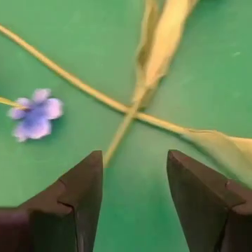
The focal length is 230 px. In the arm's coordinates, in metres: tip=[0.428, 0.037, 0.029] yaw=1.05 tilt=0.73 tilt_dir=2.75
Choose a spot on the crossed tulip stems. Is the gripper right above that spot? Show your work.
Crossed tulip stems: at (130, 115)
Where the gripper would land: (134, 171)
Offset right in the image: about -0.002 m
Offset up in the image: about 0.035 m
Image right, in the arm's axes = (cos(yaw), sin(yaw)) = (cos(1.05), sin(1.05)) = (0.498, 0.867)
Image up, in the arm's axes = (-sin(yaw), cos(yaw)) = (-0.867, 0.498)
Move = offset right * image right + offset up * image up = -0.002 * (0.498, 0.867) + 0.035 * (-0.867, 0.498) = (-0.031, 0.016) m
New position = tip + move = (0.428, 0.037) + (-0.031, 0.016) = (0.397, 0.053) m
Length of the move = sqrt((-0.031)^2 + 0.016^2) = 0.035 m
Lined up (within 0.02 m)? 0.035 >= 0.02, so no
